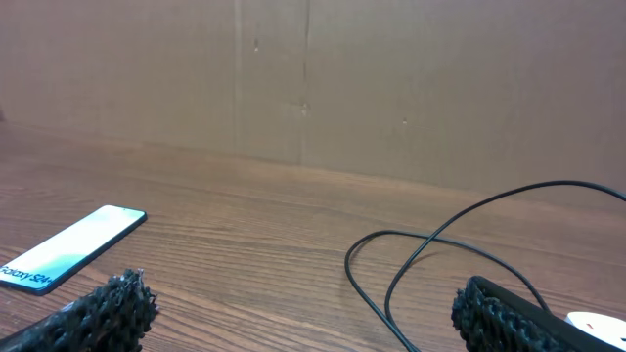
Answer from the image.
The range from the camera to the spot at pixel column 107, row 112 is 733 mm.
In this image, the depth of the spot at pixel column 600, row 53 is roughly 473 mm.
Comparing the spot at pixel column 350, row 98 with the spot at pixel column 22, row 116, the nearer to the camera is the spot at pixel column 350, row 98.
